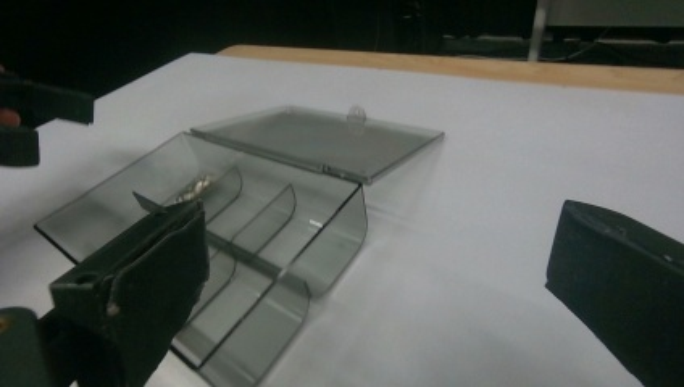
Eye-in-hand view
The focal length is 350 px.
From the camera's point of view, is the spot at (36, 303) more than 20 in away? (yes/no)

No

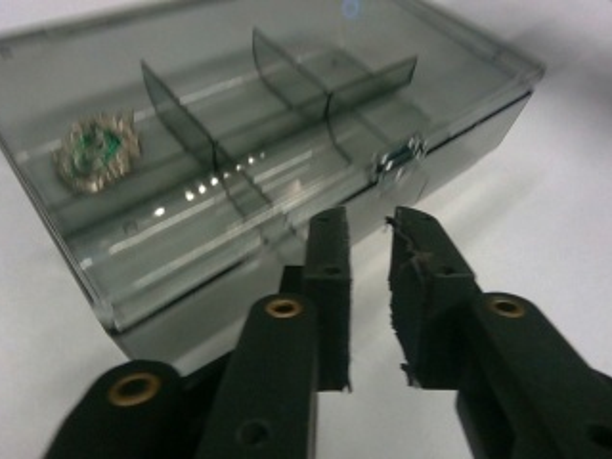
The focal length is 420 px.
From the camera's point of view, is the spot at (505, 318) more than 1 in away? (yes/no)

Yes

